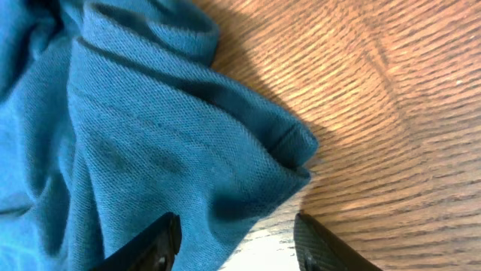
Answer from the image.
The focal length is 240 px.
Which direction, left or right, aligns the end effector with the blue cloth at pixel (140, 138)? left
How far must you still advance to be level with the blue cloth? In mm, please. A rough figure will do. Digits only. 16
